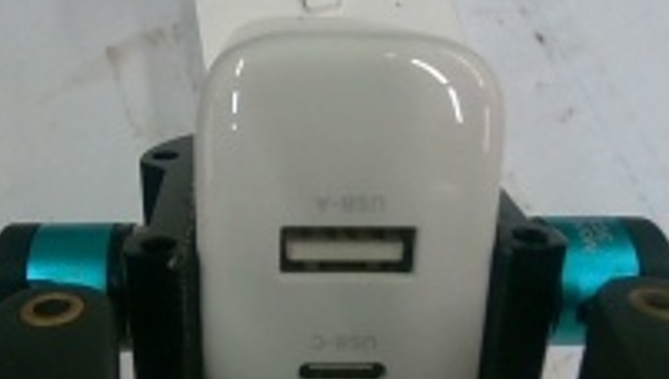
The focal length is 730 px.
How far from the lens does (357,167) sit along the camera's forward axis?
0.083 meters

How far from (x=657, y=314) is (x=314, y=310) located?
0.037 meters

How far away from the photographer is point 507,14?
285mm

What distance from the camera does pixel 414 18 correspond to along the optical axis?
250 mm

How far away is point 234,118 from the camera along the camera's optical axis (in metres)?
0.081

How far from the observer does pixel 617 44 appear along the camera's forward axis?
0.281 metres

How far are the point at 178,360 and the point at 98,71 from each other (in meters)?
0.214

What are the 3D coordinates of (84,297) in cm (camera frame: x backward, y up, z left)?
(-7.6, -1.2, 2.7)

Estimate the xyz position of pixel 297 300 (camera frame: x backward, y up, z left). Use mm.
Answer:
(-86, -13, 5)

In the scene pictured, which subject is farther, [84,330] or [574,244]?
[574,244]

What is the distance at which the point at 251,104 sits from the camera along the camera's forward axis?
81 mm

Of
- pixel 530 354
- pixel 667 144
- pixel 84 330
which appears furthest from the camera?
pixel 667 144

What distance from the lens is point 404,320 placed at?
0.088 meters

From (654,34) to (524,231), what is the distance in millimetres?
218

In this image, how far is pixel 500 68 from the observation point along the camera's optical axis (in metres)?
0.277

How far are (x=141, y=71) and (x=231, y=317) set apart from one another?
208 mm

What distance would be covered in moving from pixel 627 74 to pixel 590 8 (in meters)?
0.030

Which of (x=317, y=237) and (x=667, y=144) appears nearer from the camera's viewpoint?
(x=317, y=237)

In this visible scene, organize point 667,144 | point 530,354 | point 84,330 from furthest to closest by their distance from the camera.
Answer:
point 667,144 > point 530,354 > point 84,330

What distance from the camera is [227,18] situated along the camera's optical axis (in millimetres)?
249

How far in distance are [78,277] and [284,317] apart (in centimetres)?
2.7

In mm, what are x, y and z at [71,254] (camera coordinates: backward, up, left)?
(-89, -8, 34)
